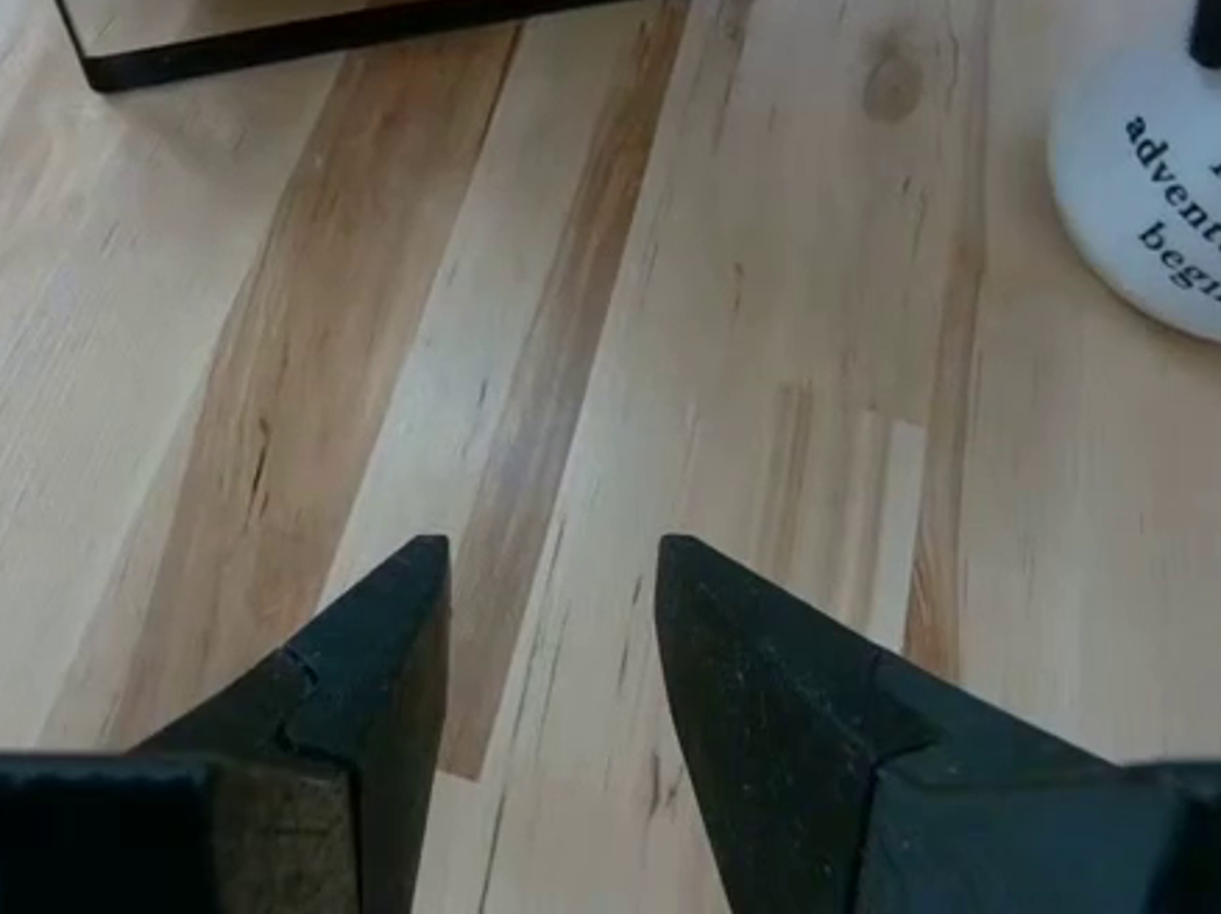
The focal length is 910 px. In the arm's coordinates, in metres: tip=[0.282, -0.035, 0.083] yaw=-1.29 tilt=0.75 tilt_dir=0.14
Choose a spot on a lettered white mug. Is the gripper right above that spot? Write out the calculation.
Lettered white mug: pixel (1211, 160)
Going straight down, the gripper lands at: (477, 673)
Offset right in the picture ≈ 0.160 m
Offset up in the picture ≈ 0.108 m
Picture right, in the arm's axes = (cos(yaw), sin(yaw)) = (cos(-1.29), sin(-1.29)) = (0.277, -0.961)
Picture up, in the arm's axes = (-sin(yaw), cos(yaw)) = (0.961, 0.277)
Move = offset right × picture right + offset up × picture up = 0.160 × (0.277, -0.961) + 0.108 × (0.961, 0.277) = (0.148, -0.124) m
Target = tip + move = (0.282, -0.035) + (0.148, -0.124) = (0.430, -0.159) m
Length of the move = √(0.148² + (-0.124)²) = 0.193 m
Lined up (within 0.02 m)? 0.193 ≥ 0.02, so no
